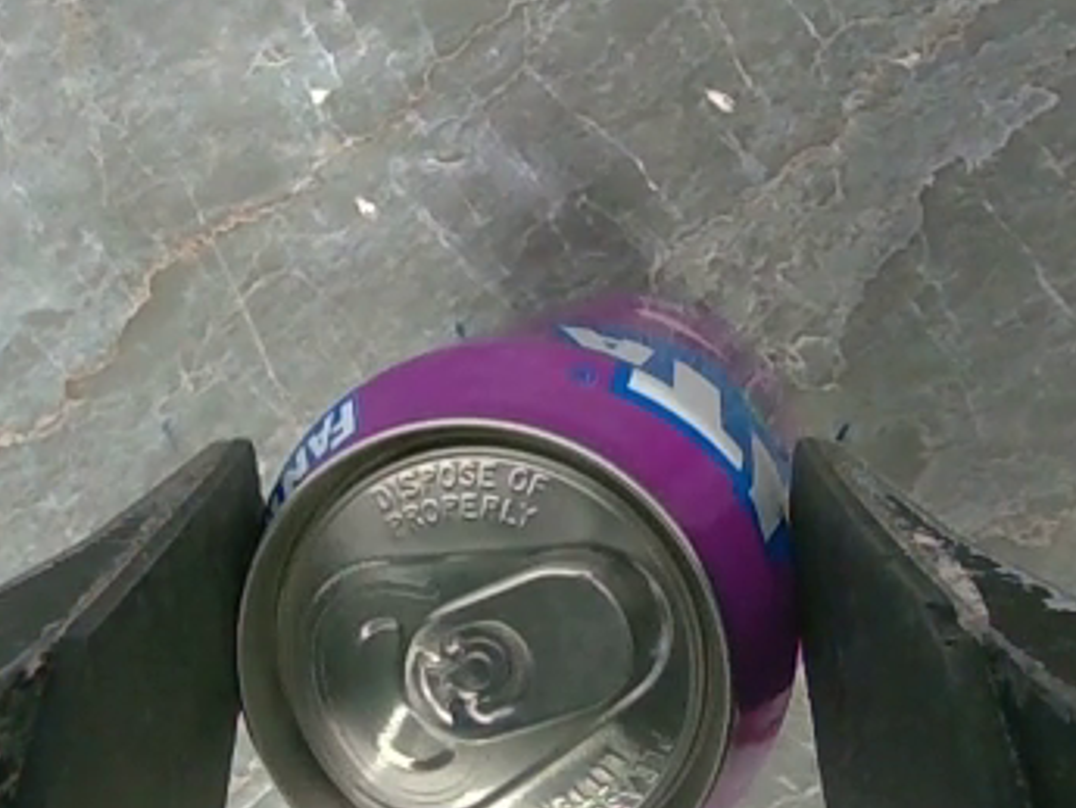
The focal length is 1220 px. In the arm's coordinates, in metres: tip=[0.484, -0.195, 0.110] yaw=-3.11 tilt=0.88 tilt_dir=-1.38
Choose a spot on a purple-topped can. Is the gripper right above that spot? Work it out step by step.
Purple-topped can: at (516, 631)
Spot straight below the gripper: (526, 466)
Error right in the image: about 0.004 m
Error up in the image: about -0.013 m
Image right, in the arm's axes = (cos(yaw), sin(yaw)) = (cos(-3.11), sin(-3.11)) = (-1.000, -0.032)
Image up, in the arm's axes = (-sin(yaw), cos(yaw)) = (0.032, -1.000)
Move = error right * image right + error up * image up = 0.004 * (-1.000, -0.032) + (-0.013) * (0.032, -1.000) = (-0.004, 0.013) m
New position = tip + move = (0.484, -0.195) + (-0.004, 0.013) = (0.480, -0.182) m
Distance to move = sqrt((-0.004)^2 + 0.013^2) = 0.014 m
Lined up (within 0.02 m)? 0.014 < 0.02, so yes
